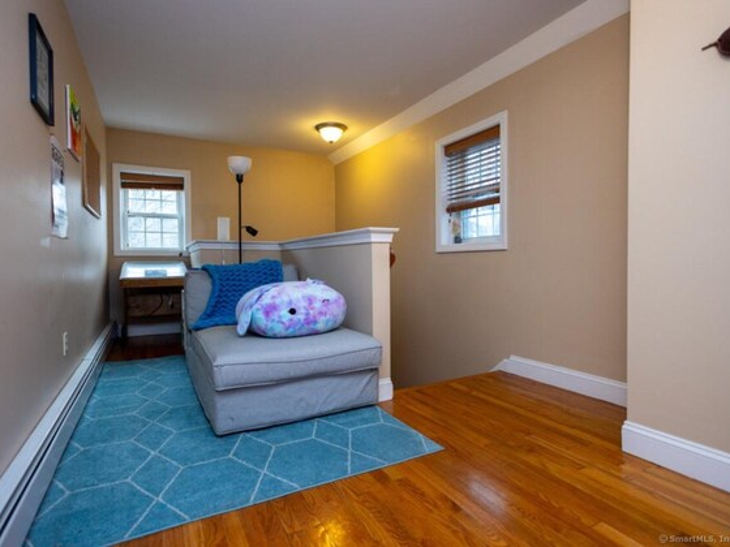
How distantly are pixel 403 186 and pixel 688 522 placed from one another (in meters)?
3.39

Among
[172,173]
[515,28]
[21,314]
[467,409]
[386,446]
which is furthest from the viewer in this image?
[172,173]

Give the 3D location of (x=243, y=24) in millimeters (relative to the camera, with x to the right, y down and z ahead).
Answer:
(-787, -1605, 2540)

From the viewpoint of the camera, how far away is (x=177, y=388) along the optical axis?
100 inches

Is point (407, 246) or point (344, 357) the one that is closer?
point (344, 357)

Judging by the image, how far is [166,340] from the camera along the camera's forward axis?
14.2 feet

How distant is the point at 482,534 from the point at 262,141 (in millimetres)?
4727

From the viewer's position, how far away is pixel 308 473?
1.52 m

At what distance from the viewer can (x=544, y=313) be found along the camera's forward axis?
270 cm

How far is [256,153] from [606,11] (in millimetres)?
3986

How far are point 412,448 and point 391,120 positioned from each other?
11.5 ft

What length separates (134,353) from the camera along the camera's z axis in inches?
142

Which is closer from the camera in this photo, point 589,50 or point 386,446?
point 386,446

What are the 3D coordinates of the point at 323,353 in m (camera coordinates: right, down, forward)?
(-0.21, 0.40, 1.98)

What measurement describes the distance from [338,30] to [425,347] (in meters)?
2.67

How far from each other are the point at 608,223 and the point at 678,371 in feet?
3.46

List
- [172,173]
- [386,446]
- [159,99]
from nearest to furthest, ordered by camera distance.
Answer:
[386,446] < [159,99] < [172,173]

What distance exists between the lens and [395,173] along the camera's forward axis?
4.30 metres

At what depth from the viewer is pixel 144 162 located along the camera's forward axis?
4.52 metres

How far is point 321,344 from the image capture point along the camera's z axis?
79.8 inches

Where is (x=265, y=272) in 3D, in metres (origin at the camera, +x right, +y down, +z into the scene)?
(-0.69, 0.00, 2.72)

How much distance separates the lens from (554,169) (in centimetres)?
264

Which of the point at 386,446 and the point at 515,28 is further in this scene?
the point at 515,28
